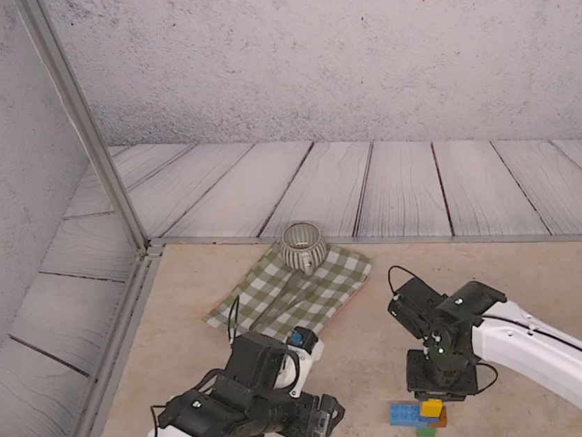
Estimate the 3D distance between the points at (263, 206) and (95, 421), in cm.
55.4
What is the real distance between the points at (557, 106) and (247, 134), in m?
0.61
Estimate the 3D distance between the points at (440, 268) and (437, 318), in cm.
57.0
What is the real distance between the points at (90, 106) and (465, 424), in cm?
91.7
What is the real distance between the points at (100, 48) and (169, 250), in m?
0.45
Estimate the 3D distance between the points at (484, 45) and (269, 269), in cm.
62.1
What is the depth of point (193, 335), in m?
1.07
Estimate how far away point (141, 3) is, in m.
0.88
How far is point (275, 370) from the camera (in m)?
0.64
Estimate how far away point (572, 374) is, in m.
0.53
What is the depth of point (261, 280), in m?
1.15
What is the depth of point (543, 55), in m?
0.95
